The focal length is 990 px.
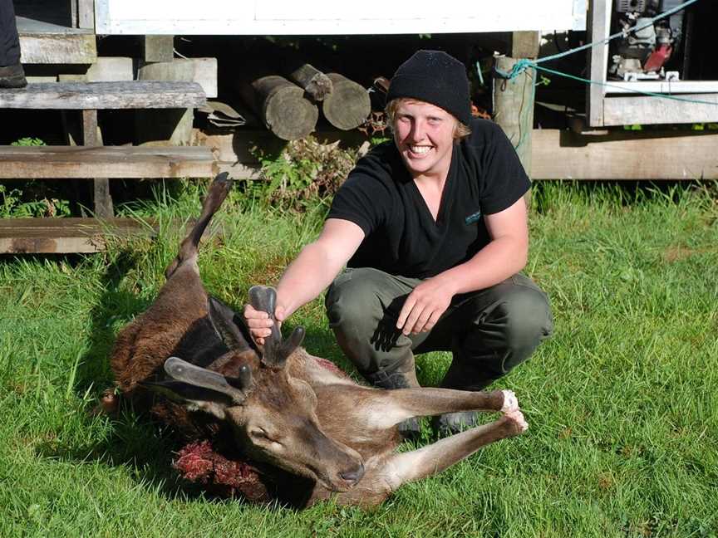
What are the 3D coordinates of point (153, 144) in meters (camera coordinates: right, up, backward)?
(-1.47, 0.89, -7.09)

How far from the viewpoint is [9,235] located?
6117 mm

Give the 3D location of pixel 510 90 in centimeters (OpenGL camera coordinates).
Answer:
(104, 122, -679)

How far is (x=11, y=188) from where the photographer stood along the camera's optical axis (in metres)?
7.09

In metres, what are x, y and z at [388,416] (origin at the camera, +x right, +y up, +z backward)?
(0.12, -0.61, -4.10)

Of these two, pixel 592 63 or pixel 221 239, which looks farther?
pixel 592 63

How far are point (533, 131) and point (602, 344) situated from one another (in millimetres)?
2771

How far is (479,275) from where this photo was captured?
4176 millimetres

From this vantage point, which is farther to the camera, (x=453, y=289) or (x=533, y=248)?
(x=533, y=248)

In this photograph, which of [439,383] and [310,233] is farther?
[310,233]

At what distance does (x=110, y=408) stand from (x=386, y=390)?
4.31 ft

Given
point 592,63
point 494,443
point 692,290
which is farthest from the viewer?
point 592,63

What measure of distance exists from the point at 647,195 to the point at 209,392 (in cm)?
548

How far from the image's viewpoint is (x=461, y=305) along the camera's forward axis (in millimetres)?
4488

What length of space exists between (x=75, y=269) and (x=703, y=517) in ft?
13.6

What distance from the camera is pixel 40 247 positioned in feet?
20.1

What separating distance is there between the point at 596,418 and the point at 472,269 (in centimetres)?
96

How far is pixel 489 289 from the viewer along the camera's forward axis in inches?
173

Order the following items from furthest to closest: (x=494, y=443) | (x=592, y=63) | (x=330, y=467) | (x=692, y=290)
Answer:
(x=592, y=63)
(x=692, y=290)
(x=494, y=443)
(x=330, y=467)

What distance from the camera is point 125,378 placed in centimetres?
456

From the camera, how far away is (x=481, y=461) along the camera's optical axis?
14.0ft

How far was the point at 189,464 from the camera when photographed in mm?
3736

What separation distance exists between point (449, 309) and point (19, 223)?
3.27 metres
